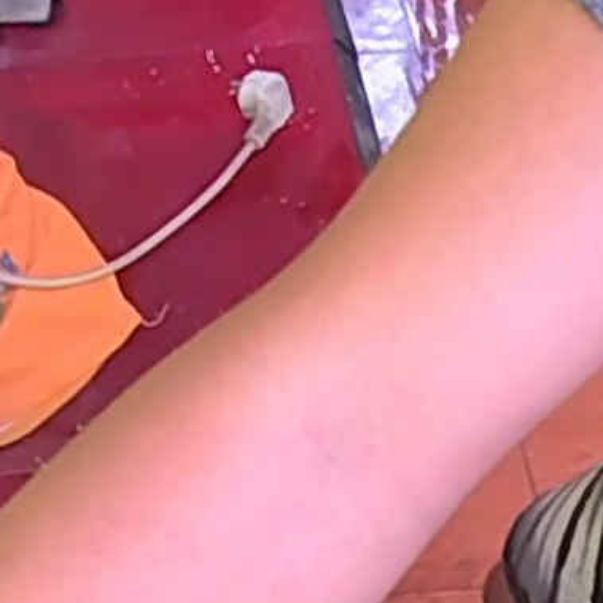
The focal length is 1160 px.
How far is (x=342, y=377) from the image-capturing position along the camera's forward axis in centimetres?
23.3

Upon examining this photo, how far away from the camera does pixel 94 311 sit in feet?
2.556

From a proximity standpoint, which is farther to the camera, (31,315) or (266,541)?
(31,315)

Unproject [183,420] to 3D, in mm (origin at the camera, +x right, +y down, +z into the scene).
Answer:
(-24, 24, 235)

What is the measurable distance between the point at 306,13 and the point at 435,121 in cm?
84.4

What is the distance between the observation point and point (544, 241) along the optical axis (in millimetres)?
223

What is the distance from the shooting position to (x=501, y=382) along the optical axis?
232 mm

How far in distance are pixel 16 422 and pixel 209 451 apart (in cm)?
52.0

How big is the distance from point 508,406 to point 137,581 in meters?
0.082

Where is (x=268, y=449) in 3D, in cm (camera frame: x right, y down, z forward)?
(-0.7, 3.0, 23.2)

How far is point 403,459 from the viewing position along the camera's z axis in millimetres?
240

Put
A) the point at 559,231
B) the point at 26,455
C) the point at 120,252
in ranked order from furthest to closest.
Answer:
the point at 120,252, the point at 26,455, the point at 559,231

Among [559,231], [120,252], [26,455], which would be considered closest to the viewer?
[559,231]

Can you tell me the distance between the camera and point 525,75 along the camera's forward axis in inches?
8.87

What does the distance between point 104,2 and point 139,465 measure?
0.865 metres

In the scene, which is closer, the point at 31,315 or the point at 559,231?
the point at 559,231

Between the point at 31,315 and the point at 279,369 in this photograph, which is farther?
the point at 31,315

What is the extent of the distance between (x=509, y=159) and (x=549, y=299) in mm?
28

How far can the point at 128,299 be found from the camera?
78.6 centimetres

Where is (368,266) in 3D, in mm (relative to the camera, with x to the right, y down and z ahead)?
(13, -7, 234)

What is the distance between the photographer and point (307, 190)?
2.859 ft

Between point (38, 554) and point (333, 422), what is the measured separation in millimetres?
65

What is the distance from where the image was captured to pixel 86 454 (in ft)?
0.784
